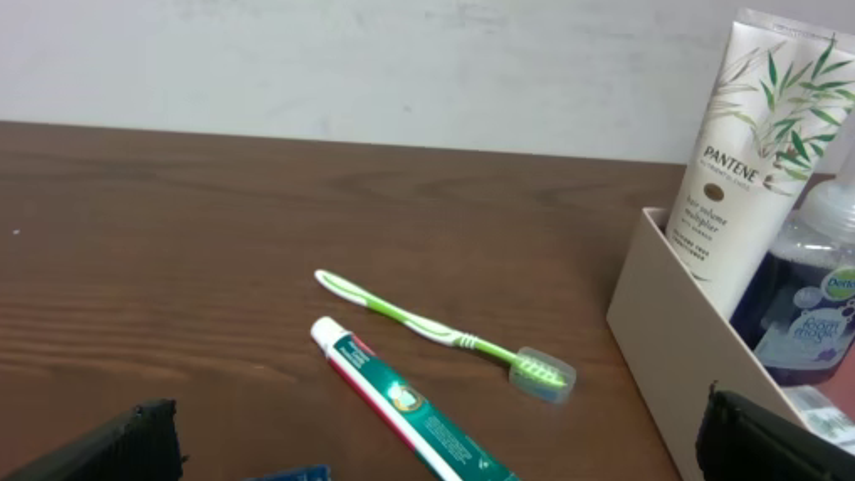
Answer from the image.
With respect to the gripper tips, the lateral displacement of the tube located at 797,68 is 16.9 centimeters to the right.
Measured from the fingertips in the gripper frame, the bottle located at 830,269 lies 22.2 centimeters to the right, 7.9 centimeters down and 18.7 centimeters forward.
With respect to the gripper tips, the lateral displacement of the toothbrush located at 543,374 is 6.8 centimeters to the right.
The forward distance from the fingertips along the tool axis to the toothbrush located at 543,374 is 17.7 centimeters.
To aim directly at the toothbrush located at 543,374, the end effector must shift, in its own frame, down.
